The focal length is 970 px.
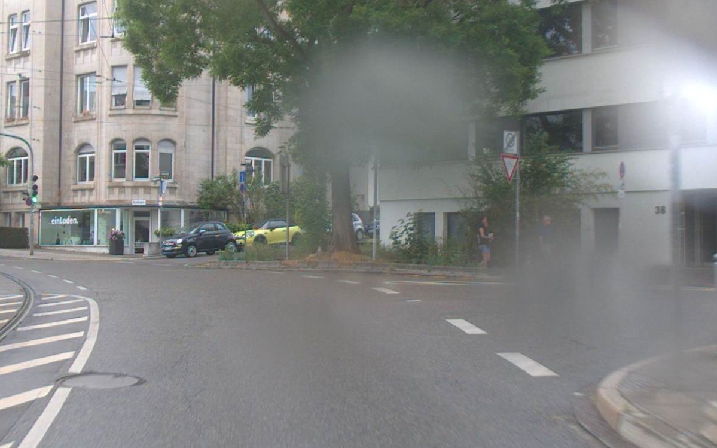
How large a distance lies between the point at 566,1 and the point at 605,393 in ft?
76.2

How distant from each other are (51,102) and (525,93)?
31416 millimetres

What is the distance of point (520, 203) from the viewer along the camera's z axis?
28.6 metres

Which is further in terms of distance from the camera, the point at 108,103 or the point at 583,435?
the point at 108,103

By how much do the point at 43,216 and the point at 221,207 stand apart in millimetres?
9991

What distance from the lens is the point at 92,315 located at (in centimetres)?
1396

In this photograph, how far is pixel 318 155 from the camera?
27.4 meters

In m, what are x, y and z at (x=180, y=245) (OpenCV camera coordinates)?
(-7.74, 0.89, 41.60)

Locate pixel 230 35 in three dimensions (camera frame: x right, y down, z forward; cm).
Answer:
(-445, -623, 3314)

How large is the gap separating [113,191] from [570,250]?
2654 centimetres

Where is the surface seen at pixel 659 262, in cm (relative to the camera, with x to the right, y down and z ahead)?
(929, 113, 3072)

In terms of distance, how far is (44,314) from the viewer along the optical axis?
14184 millimetres

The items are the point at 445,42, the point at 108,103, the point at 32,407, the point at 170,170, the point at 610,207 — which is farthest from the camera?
the point at 170,170

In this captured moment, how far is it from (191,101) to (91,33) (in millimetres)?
6742

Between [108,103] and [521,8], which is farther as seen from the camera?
[108,103]

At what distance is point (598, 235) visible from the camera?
32316 mm

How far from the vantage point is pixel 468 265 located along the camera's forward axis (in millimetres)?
26453

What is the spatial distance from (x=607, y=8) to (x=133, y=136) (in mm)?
25909

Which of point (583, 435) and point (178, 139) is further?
point (178, 139)

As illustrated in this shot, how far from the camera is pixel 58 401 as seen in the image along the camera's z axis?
7544 mm

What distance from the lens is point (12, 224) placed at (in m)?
54.2

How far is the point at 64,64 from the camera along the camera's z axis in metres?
52.6

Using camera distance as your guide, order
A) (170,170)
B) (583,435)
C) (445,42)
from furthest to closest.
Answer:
(170,170) → (445,42) → (583,435)
